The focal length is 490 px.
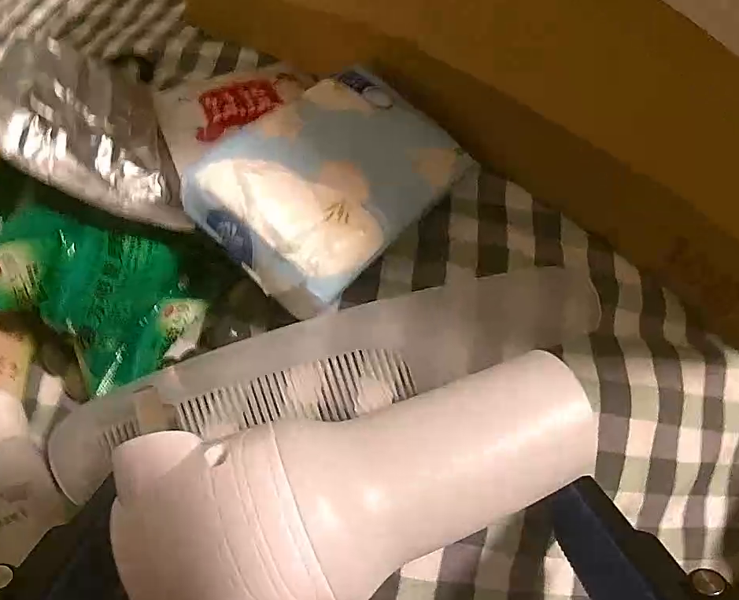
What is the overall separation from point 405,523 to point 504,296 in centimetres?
8.0

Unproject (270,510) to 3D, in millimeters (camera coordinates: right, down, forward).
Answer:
(-15, 33, 69)

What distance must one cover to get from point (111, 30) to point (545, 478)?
10.79 inches

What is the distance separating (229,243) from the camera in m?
0.116

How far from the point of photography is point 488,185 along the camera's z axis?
15.8 centimetres

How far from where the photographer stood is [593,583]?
0.080m

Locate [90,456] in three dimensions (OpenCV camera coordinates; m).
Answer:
(-0.069, 0.038, 0.102)

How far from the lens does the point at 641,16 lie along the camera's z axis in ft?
0.255

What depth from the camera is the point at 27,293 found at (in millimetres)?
96

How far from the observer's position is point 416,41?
0.396 ft

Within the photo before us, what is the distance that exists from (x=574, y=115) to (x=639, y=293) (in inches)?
2.55

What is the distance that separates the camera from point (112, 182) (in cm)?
11.0

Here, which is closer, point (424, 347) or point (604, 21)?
point (604, 21)

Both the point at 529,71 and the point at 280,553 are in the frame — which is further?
the point at 529,71

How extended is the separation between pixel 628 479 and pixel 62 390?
0.160 meters

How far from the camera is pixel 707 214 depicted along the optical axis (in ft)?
0.338

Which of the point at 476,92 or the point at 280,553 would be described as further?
the point at 476,92

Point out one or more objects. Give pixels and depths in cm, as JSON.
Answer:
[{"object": "white comb", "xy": [340, 351], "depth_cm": 12.8}, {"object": "cardboard box", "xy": [631, 68], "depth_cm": 8.9}, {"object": "tissue pack", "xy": [316, 194], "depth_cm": 12.0}, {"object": "white hair dryer", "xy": [356, 501], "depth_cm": 7.5}]
